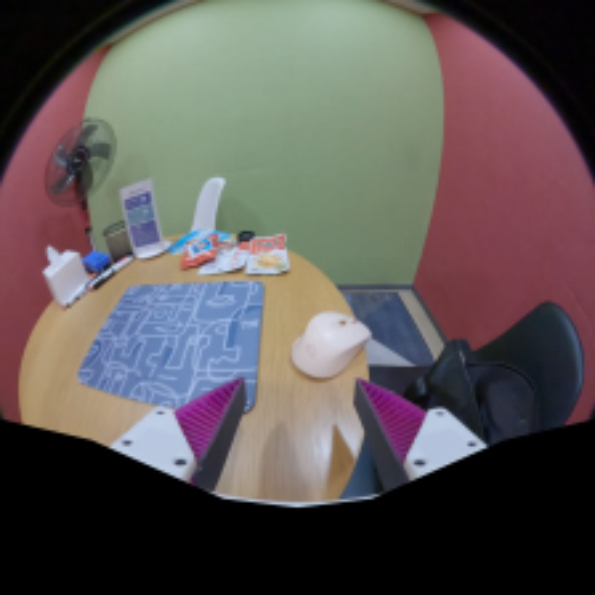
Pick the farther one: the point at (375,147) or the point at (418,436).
point at (375,147)
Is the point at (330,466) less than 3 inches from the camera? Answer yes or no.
no
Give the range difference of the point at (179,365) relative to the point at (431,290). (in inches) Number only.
-44.3
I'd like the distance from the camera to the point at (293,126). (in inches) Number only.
37.9
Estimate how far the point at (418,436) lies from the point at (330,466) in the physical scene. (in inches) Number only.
6.0
